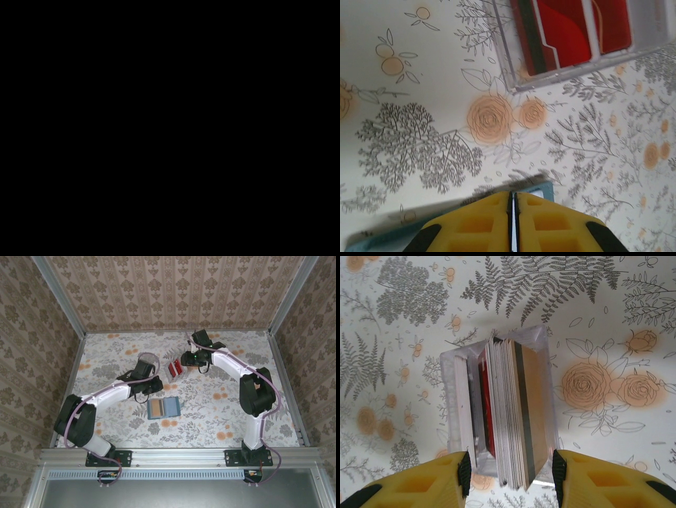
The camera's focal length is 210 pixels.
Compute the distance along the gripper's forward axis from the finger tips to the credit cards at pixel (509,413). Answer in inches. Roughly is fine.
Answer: 1 inch
